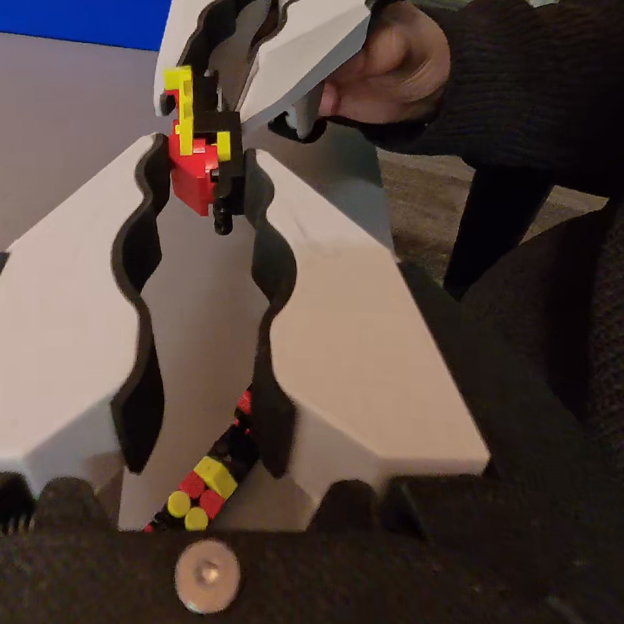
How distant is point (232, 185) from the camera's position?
13.2 cm

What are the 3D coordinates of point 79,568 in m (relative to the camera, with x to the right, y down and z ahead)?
(-0.022, 0.023, 0.054)

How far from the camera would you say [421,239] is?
5.155ft

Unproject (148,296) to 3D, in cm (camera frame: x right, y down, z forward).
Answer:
(-8.1, -1.0, 26.4)

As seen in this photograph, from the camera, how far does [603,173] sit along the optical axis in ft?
1.16

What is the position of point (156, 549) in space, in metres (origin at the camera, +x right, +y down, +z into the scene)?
(-0.015, 0.021, 0.056)

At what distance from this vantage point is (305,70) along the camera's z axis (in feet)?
0.51

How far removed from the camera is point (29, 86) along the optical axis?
33.1cm

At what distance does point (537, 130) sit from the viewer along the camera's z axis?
1.082ft

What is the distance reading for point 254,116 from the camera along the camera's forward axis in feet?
0.49

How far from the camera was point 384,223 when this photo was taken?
362 mm

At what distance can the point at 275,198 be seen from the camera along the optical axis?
0.360ft
